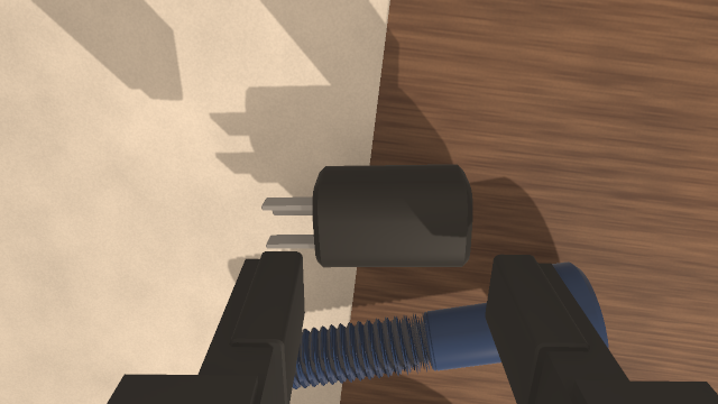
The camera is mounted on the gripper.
Prompt: What's the distance to the charger located at <384, 217> from the camera position? (Unit: centimeters) Answer in JSON.
Response: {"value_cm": 13.4}

Prompt: What's the distance to the spot at <94, 293> from the camera position? (Unit: centimeters) Answer in JSON.
Response: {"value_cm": 18.5}

Prompt: What's the distance to the bolt located at <417, 342> from the camera position? (Unit: centimeters) Answer in JSON.
Response: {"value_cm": 15.8}

Prompt: What's the distance to the spot at <6, 397> from the camera position? (Unit: centimeters) Answer in JSON.
Response: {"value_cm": 20.9}

